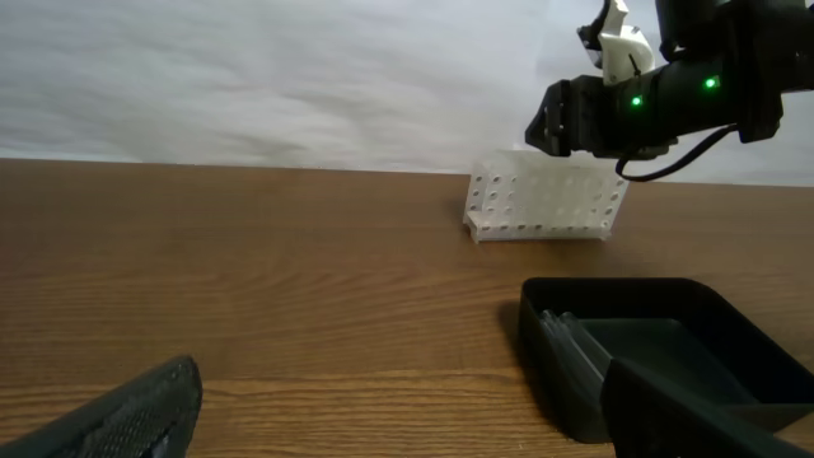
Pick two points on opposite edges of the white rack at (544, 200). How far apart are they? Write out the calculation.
True size ≈ 18.7 cm
Edge pixels: (467, 196), (623, 196)
Size in the image = 623 - 467 = 156 px
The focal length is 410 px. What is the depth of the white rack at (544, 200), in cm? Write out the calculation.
Depth = focal length × true size / size in the image = 410 × 18.7 / 156 = 49.1 cm
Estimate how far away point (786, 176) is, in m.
0.74
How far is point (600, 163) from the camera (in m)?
0.47
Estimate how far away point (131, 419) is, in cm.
7.4
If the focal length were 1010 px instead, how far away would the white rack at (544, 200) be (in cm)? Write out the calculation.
Depth = focal length × true size / size in the image = 1010 × 18.7 / 156 = 121.1 cm
